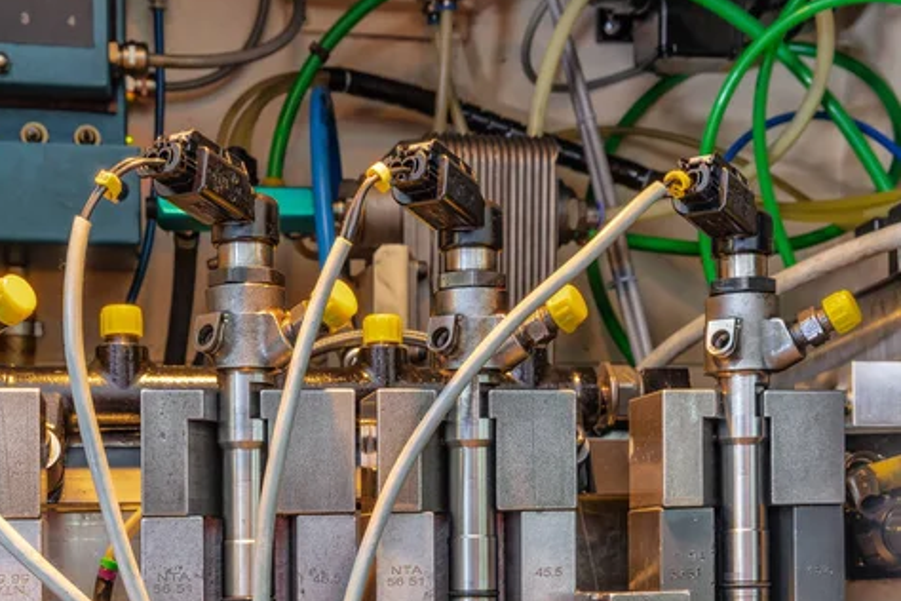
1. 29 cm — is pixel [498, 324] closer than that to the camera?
Nope
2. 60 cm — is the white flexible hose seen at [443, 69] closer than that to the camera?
Nope
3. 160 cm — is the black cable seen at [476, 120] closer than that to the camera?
Yep
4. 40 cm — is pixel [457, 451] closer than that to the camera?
Nope
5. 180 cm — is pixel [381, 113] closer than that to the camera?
Yep
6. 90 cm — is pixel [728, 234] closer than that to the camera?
Yep
